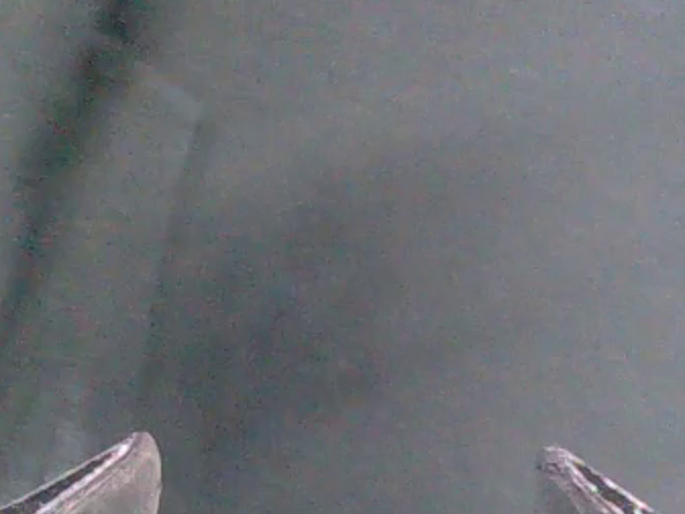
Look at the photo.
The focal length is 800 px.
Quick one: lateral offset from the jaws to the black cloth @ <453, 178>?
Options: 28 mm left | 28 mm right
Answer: 28 mm right
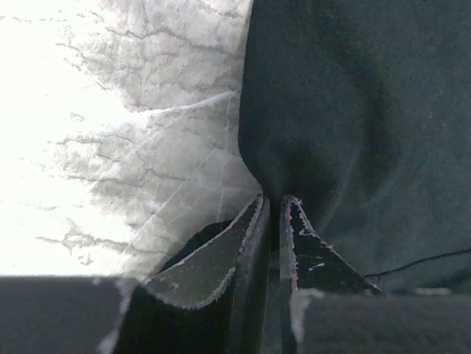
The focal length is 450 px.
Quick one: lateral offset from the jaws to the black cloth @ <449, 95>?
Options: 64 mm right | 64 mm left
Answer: 64 mm right
